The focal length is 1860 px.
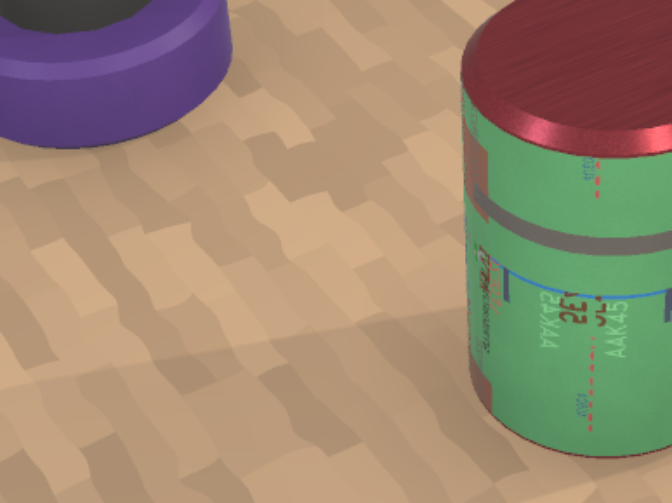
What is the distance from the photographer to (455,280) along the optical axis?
55.9 cm

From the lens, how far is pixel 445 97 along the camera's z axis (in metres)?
0.63

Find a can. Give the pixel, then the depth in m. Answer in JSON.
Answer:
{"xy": [606, 212], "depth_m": 0.440}

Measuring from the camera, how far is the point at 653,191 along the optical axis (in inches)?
17.16

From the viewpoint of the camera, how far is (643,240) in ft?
1.46

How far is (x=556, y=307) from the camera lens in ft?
1.52

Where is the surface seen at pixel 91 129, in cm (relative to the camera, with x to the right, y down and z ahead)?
(-8.1, -4.0, 61.3)

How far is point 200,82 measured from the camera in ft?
2.06

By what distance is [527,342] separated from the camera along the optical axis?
47.8 cm

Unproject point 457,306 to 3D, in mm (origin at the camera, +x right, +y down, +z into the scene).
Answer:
(36, 16, 550)

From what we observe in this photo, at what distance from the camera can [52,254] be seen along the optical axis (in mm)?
581
